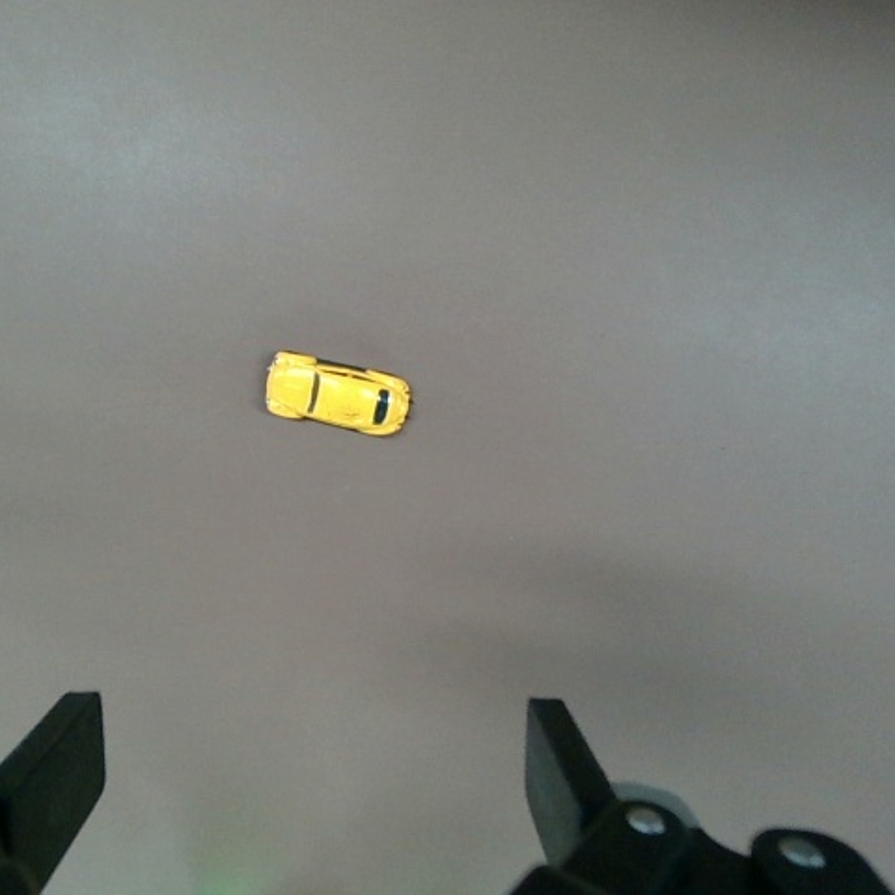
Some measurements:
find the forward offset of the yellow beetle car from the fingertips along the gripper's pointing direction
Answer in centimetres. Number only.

36.9

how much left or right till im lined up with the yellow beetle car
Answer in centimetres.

2.9 left

